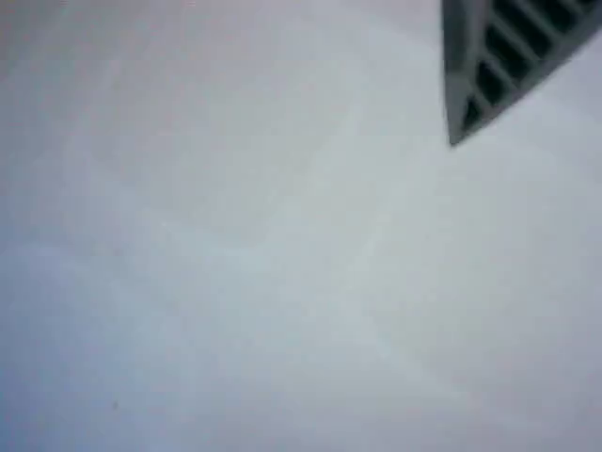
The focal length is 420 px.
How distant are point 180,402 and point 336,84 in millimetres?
174

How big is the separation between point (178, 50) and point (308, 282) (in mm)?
121

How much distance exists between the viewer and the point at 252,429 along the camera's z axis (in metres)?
0.221

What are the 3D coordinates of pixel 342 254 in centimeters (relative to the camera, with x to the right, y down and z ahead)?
(2.0, 1.4, 20.3)

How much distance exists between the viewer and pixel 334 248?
0.202m

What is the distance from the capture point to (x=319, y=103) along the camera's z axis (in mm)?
190

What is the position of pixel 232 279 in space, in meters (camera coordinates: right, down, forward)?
(-0.033, 0.026, 0.206)

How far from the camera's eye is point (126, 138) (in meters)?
0.195

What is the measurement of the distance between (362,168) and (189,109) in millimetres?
83

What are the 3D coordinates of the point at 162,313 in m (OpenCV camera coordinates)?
(-0.068, 0.043, 0.210)

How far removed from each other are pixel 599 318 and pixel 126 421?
24.2 cm

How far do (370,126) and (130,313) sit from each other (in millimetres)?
146

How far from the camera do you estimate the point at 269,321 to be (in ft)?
0.689

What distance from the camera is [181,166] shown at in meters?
0.197

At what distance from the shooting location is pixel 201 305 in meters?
0.209

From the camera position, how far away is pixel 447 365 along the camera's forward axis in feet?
0.696

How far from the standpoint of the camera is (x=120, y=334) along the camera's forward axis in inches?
8.36

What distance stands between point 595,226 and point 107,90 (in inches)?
9.11
